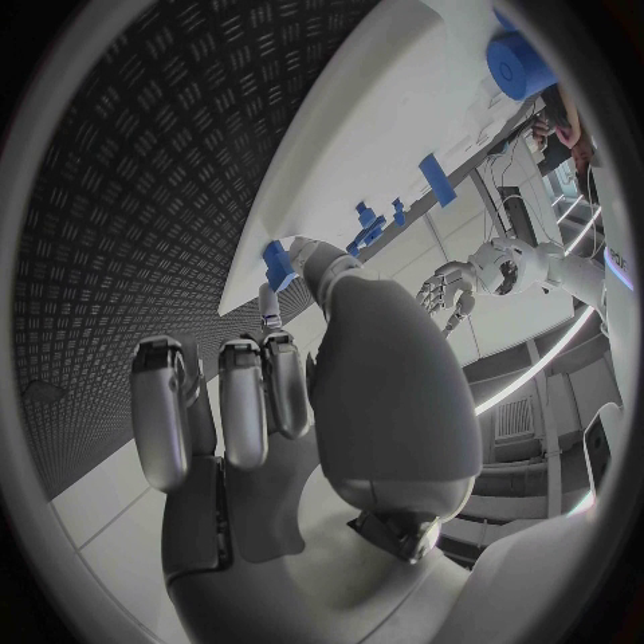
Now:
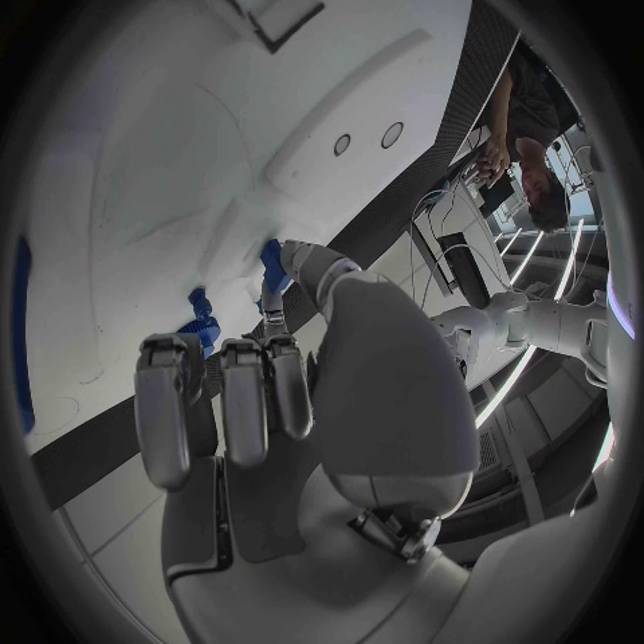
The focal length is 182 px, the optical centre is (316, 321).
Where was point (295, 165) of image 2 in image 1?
[450, 155]
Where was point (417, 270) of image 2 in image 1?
[477, 216]
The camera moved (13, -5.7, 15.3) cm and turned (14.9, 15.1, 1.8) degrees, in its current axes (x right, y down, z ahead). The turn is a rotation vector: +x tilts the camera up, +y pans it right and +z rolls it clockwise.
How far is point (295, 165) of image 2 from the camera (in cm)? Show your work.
Match in image 1: (450, 155)
Lens distortion: too large to triangulate
Estimated depth ≈ 8.6 cm
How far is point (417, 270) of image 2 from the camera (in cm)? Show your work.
Match in image 1: (477, 216)
Lens distortion: too large to triangulate
Estimated depth ≈ 122.3 cm
